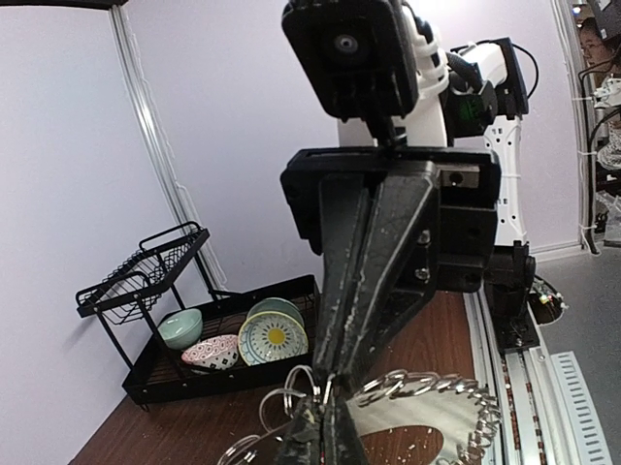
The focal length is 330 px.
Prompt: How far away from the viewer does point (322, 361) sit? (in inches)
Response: 4 in

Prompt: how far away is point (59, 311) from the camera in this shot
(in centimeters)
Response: 50 cm

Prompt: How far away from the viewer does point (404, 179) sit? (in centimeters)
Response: 12 cm

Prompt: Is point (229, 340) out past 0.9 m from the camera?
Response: no

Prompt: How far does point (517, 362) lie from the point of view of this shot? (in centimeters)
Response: 41 cm

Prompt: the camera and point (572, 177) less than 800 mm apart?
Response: yes

